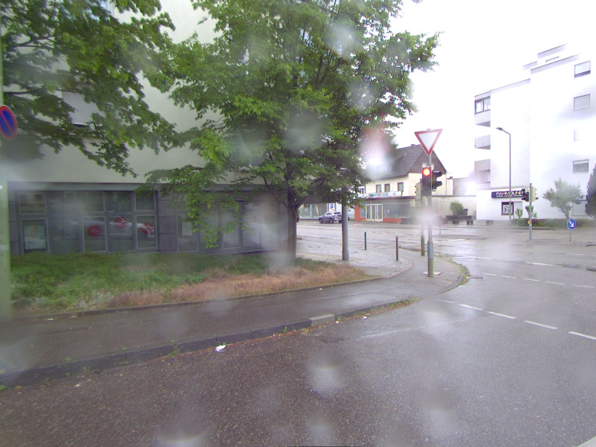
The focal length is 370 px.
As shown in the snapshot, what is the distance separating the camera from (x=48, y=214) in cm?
1043

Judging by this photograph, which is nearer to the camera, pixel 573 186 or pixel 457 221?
pixel 573 186

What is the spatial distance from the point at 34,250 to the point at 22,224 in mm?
1103

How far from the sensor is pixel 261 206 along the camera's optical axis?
13.3m

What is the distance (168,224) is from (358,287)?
6.64 meters

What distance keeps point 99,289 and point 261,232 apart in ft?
24.2

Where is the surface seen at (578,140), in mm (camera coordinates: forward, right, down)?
(31239, 25130, -7117)

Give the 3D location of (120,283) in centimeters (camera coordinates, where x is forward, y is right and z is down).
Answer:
(629, -292, 96)

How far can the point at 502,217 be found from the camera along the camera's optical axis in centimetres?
3790

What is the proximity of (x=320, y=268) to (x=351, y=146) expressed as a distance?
3122 millimetres

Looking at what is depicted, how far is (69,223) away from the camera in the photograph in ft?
35.4

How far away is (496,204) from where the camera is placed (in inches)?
1511

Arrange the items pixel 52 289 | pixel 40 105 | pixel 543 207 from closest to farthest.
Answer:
pixel 52 289 → pixel 40 105 → pixel 543 207

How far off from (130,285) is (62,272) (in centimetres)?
210

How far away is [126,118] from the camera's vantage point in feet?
22.8

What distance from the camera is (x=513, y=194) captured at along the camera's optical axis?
36614mm

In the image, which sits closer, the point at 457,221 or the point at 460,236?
the point at 460,236

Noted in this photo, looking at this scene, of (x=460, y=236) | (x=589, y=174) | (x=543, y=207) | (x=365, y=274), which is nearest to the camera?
(x=365, y=274)

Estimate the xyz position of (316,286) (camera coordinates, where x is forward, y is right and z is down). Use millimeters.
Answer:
(7991, 411, 1329)

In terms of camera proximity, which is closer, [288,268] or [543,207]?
[288,268]

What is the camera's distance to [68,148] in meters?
10.4

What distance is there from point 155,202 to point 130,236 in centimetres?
121

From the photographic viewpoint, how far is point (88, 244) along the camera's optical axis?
10898mm
